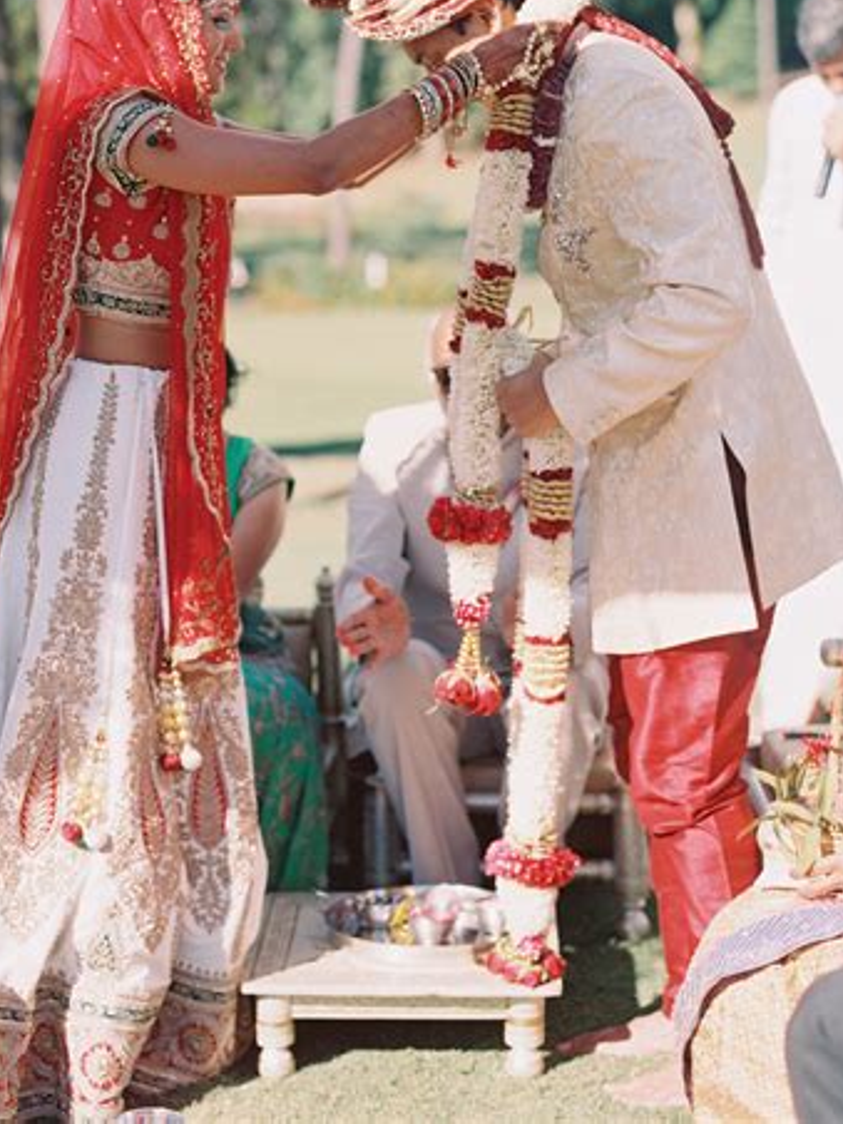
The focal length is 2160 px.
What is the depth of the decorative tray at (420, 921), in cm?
456.6
